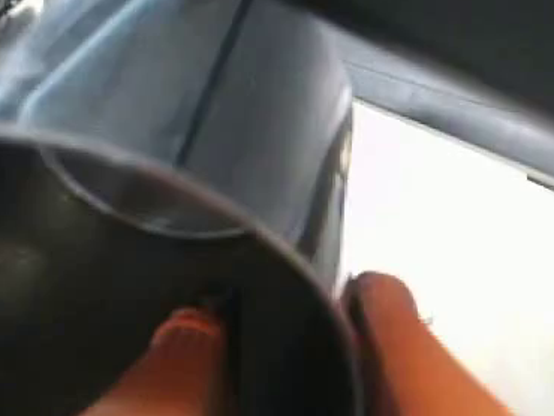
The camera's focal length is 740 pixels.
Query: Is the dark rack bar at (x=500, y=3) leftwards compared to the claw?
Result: no
